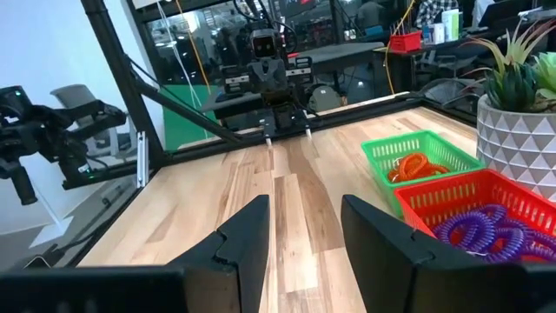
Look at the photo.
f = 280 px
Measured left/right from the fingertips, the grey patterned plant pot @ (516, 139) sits 22.1 centimeters right.
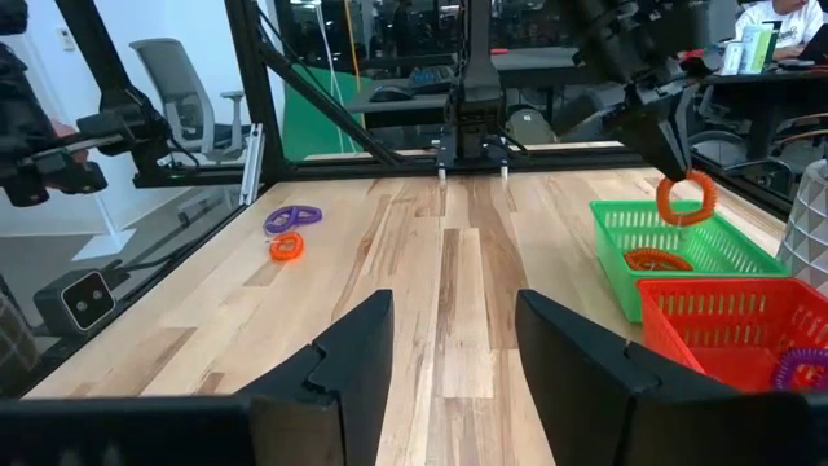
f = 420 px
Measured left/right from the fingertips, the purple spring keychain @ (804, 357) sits 23.1 centimeters right.
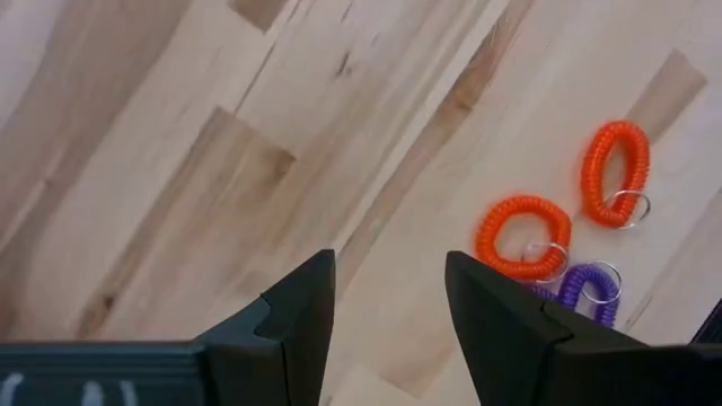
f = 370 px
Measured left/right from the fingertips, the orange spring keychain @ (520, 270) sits 7.9 centimeters right.
